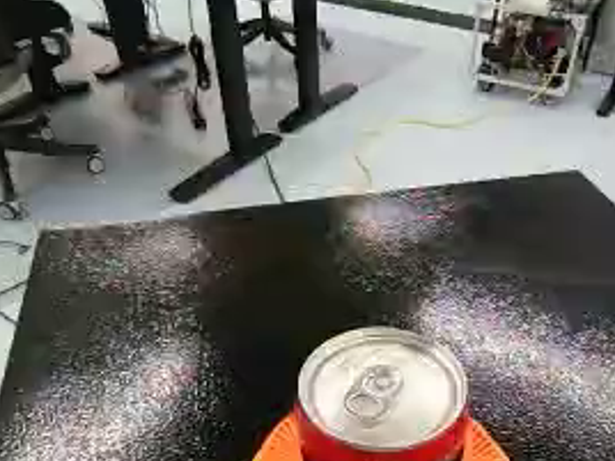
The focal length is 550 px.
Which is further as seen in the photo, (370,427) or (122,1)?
(122,1)

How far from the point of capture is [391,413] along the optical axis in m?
0.165

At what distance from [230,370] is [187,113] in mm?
2541

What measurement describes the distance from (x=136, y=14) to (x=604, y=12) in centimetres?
241.3

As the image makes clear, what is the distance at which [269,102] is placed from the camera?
2.788 m

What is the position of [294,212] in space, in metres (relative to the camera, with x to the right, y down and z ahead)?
(-0.009, -0.013, 0.470)

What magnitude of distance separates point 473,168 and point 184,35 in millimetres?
2091

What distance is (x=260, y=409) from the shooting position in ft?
0.988

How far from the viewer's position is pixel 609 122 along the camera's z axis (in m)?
2.626

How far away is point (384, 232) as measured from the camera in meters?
0.442

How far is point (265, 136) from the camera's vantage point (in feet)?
8.013

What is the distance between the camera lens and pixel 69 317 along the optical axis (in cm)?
37.6

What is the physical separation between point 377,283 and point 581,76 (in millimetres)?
3186

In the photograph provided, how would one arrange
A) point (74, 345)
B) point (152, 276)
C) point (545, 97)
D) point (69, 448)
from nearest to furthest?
point (69, 448)
point (74, 345)
point (152, 276)
point (545, 97)

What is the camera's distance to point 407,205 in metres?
0.476

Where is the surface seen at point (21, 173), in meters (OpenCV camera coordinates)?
(-1.047, -0.187, 2.298)

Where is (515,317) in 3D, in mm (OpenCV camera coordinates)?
(139, 57, 353)

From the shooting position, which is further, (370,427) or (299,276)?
(299,276)

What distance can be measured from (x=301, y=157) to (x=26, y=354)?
6.750 feet

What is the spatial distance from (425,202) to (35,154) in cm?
228.2

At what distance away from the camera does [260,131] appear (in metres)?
2.526

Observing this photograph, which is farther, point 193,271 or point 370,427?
point 193,271

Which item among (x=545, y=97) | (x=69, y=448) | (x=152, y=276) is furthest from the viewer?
(x=545, y=97)
